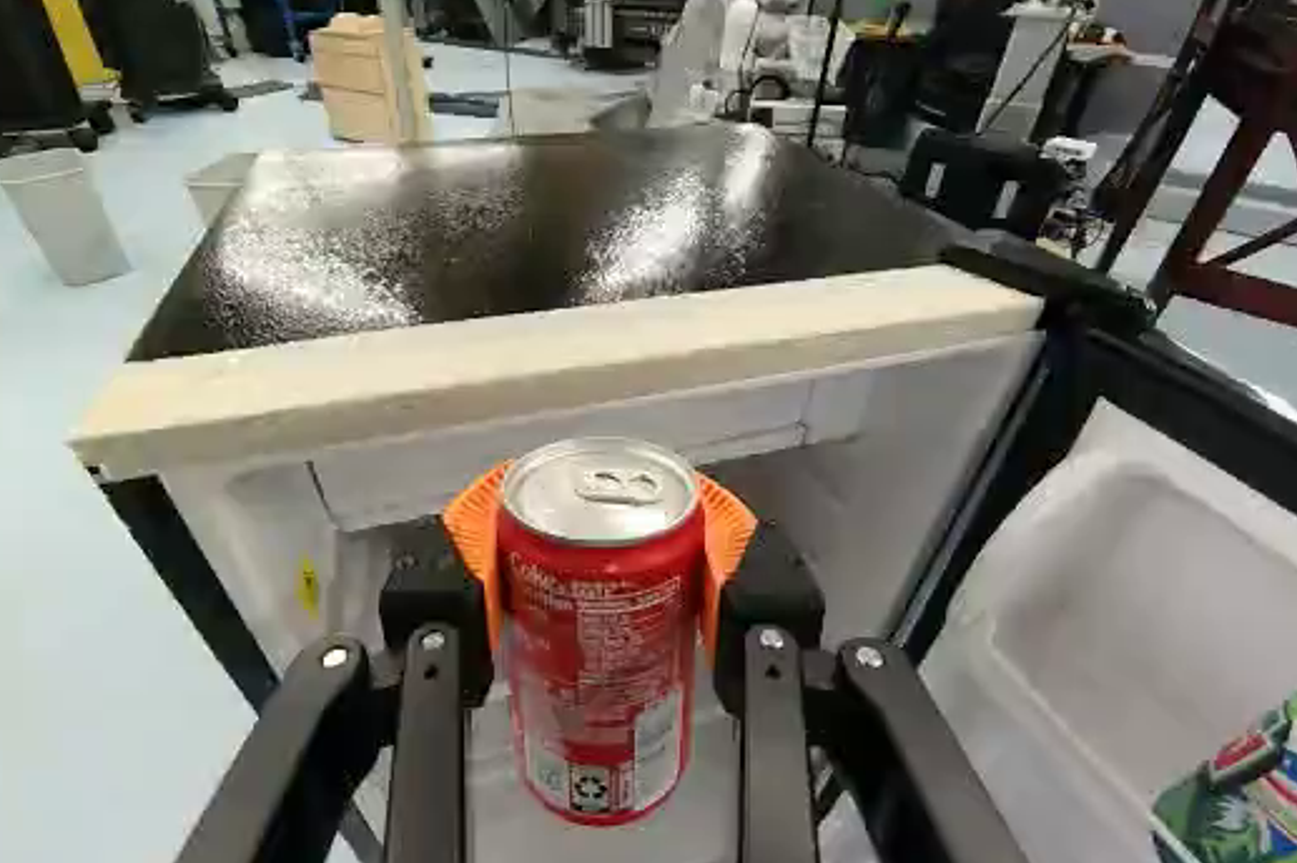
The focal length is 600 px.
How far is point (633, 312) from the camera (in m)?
0.29
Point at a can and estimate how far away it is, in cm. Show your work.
Pixel: (615, 718)
Edge pixels: (599, 437), (599, 824)
Size in pixels = 824 - 437 = 387 px
Real size ≈ 11.2 cm
Distance from the camera = focal length × real size / size in pixels = 600 × 11.2 / 387 = 17.4 cm
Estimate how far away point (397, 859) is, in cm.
8.6
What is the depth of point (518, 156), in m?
0.51
